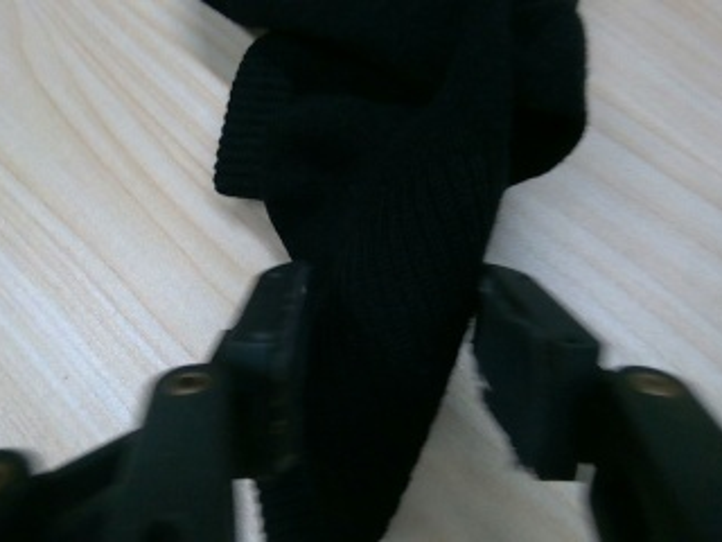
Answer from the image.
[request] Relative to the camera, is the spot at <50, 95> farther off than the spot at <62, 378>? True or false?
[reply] True.
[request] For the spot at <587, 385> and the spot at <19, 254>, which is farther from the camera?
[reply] The spot at <19, 254>.
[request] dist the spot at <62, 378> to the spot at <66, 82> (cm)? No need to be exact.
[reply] 10 centimeters.
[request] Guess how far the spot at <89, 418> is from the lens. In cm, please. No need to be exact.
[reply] 14 centimeters.
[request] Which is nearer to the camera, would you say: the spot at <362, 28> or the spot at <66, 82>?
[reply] The spot at <362, 28>.
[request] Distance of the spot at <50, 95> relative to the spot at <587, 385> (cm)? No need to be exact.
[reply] 19 centimeters.
